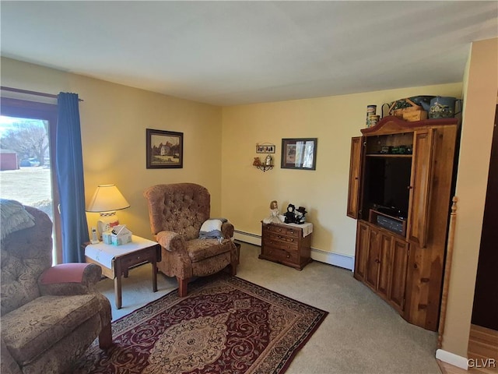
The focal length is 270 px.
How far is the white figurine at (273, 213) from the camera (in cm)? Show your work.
Edge pixels: (272, 200), (272, 222)
Actual size ≈ 34.2 cm
Size in pixels = 222 − 200 = 22 px
Distance from the camera = focal length × actual size / size in pixels = 270 × 34.2 / 22 = 419.7 cm
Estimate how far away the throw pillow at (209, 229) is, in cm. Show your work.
Edge pixels: (199, 232), (222, 233)
Actual size ≈ 31.8 cm
Size in pixels = √((222 − 199)² + (233 − 232)²) = 23 px
Distance from the camera = focal length × actual size / size in pixels = 270 × 31.8 / 23 = 373.3 cm
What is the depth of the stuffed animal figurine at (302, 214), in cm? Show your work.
Edge pixels: (300, 206), (301, 224)
Actual size ≈ 26.7 cm
Size in pixels = √((301 − 300)² + (224 − 206)²) = 18 px
Distance from the camera = focal length × actual size / size in pixels = 270 × 26.7 / 18 = 400.5 cm
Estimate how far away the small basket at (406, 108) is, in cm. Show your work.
Edge pixels: (389, 115), (415, 102)
Actual size ≈ 30.4 cm
Size in pixels = √((415 − 389)² + (115 − 102)²) = 29 px
Distance from the camera = focal length × actual size / size in pixels = 270 × 30.4 / 29 = 283.0 cm
